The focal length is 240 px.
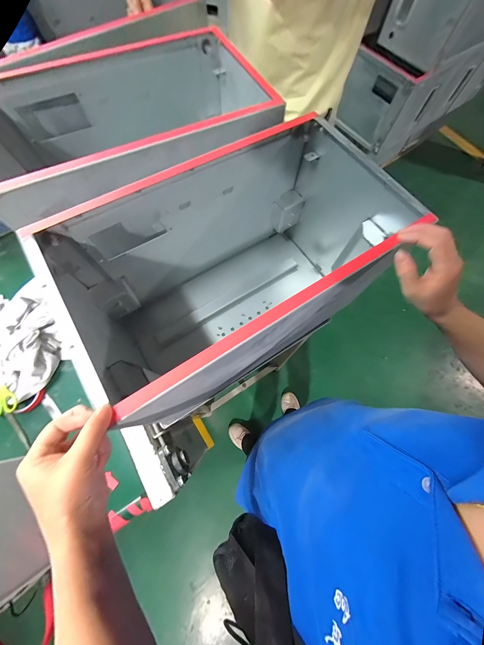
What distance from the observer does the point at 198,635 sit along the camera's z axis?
945 mm

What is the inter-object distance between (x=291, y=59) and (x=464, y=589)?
87.0 cm

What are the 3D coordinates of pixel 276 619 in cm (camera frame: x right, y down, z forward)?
(3.1, 26.5, 20.7)

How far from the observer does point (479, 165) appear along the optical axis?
70.47 inches

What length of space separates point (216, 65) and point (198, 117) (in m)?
0.112

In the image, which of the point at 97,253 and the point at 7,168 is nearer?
the point at 97,253

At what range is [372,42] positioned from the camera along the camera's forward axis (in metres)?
1.210

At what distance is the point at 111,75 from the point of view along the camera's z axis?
1.767 ft

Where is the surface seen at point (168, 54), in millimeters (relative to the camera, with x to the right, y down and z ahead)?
(-165, -604, 544)

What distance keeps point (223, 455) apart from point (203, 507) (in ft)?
0.778

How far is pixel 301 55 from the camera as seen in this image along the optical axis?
1.772 ft

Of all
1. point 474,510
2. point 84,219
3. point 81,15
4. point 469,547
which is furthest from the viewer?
point 81,15

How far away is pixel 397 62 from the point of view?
102.8cm

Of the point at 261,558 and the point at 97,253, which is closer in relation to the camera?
the point at 261,558

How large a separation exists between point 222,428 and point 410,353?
42.75 inches

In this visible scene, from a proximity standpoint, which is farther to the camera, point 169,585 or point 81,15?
point 169,585

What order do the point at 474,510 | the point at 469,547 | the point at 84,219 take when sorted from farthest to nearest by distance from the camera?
1. the point at 84,219
2. the point at 474,510
3. the point at 469,547

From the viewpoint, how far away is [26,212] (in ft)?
1.313

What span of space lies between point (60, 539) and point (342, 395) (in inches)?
55.37

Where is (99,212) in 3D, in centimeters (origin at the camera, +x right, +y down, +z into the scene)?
(-21.9, -17.0, 37.3)

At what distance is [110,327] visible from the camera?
48.6 cm

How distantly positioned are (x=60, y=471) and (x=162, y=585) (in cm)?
121.9

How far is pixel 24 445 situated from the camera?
1.720 feet
